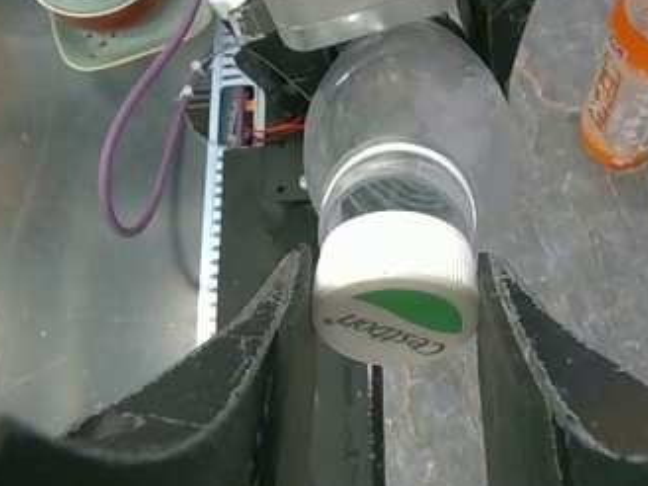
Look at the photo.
Range to the spot at pixel x=362, y=344 in meters? Answer in JSON.
Answer:
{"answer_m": 0.143}
Of the spot at pixel x=230, y=441 and the spot at pixel x=113, y=238, which one is farther from the camera? Answer in JSON.
Answer:
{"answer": "spot at pixel x=113, y=238"}
What is the depth value of the spot at pixel x=564, y=319 in meters? Answer in JSON.
Answer:
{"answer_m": 0.551}
Quick one: how much further out is the spot at pixel x=301, y=230 than the spot at pixel x=265, y=451 in meters? Answer in JSON.
Answer:
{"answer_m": 0.521}
